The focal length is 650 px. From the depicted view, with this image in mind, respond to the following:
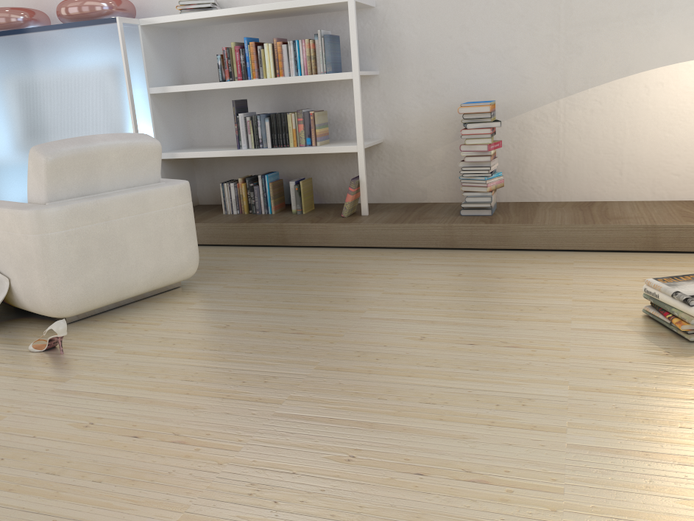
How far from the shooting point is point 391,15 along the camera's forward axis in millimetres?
4415

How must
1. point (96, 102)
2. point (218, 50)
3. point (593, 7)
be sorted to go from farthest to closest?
point (218, 50)
point (96, 102)
point (593, 7)

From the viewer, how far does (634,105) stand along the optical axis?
4.07 metres

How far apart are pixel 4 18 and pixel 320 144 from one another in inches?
101

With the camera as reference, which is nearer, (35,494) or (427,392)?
(35,494)

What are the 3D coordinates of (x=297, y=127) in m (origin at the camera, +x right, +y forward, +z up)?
(-0.34, 4.43, 0.91)

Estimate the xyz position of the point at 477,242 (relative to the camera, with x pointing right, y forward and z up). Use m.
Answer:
(0.79, 3.91, 0.11)

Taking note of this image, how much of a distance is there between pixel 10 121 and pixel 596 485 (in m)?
4.77

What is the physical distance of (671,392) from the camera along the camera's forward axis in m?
2.06

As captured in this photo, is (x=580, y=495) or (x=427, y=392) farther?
(x=427, y=392)

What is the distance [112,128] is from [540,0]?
2989 millimetres

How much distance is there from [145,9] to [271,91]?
120 cm

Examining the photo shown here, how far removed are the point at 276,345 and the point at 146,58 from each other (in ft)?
9.42

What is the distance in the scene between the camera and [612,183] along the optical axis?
4.24m

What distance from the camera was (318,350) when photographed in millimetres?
2596

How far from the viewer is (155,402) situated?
2.25m

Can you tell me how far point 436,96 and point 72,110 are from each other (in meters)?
2.58

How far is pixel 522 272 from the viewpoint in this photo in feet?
11.2

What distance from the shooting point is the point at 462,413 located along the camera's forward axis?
2024 mm

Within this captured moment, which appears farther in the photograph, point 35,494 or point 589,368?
point 589,368

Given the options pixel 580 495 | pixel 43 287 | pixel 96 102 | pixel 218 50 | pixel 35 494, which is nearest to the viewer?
pixel 580 495

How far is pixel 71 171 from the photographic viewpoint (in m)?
3.04

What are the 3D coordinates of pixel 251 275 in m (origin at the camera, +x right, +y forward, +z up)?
(-0.55, 3.73, -0.09)
